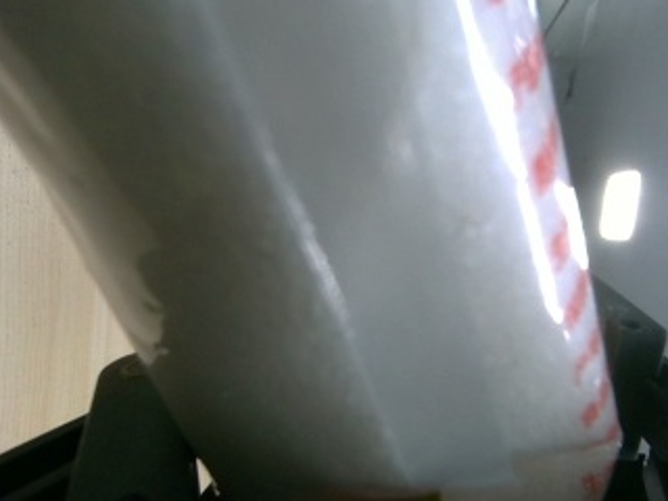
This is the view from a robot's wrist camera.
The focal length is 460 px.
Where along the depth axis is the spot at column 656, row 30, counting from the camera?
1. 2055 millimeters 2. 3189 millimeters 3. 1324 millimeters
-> 3
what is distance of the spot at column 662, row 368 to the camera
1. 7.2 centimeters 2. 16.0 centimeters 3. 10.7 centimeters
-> 1
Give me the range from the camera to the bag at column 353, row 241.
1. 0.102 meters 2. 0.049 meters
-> 2
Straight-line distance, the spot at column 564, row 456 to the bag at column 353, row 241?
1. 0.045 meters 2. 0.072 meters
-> 1
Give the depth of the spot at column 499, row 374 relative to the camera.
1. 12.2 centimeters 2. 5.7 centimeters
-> 2
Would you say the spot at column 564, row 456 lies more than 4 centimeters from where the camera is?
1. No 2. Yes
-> 2
